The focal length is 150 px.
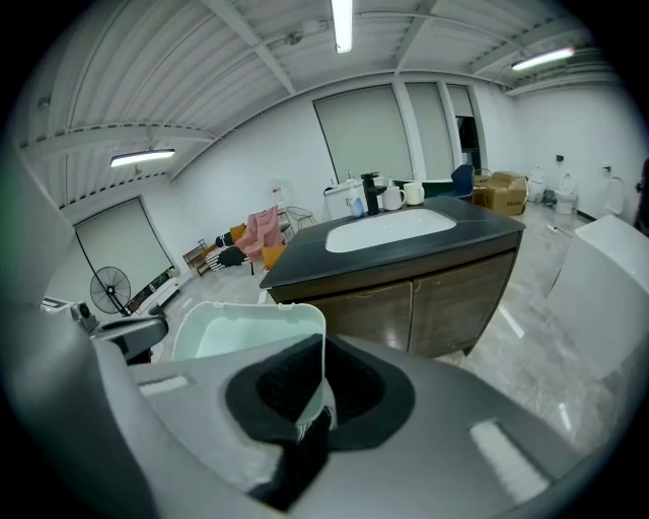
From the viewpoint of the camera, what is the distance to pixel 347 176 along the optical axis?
284.0cm

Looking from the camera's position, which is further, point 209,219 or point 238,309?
point 209,219

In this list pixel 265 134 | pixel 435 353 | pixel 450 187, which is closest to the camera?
pixel 435 353

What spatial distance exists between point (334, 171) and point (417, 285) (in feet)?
9.800

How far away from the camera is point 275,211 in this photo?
2308mm

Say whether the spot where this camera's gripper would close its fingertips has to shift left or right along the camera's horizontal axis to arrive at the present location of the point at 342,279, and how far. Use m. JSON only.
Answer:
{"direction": "right", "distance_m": 0.044}

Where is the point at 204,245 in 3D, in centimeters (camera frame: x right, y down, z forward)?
(-341.0, -37.0, 358.2)

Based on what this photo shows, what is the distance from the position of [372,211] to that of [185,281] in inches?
176.88

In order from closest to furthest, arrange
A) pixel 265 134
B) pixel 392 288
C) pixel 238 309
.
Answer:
1. pixel 238 309
2. pixel 392 288
3. pixel 265 134

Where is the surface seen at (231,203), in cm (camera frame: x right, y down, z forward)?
(-221.4, -130.2, 310.8)

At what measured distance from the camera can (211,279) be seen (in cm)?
279.5

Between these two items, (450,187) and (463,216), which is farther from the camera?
(450,187)

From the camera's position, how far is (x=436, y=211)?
492 millimetres

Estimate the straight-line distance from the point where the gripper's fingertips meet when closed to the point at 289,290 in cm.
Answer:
30.4

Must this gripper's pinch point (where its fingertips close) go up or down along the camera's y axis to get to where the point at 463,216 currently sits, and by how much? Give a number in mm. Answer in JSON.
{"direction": "up", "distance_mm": 195}

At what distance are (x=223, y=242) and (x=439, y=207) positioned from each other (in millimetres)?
4233

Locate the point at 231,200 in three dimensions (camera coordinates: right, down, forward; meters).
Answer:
(-2.199, -1.364, 3.074)

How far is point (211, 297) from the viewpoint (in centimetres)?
213.0

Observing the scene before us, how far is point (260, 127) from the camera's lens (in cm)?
235.5

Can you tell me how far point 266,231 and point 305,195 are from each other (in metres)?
1.320

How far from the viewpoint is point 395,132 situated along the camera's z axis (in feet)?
7.639

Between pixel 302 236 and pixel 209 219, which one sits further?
pixel 209 219

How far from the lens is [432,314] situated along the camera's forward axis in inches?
16.44

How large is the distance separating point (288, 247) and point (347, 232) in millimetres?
241

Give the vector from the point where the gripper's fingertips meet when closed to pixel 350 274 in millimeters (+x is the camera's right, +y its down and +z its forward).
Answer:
(62, -18, 246)

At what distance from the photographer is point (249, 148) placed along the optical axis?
2.560 meters

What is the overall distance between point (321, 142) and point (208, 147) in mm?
2641
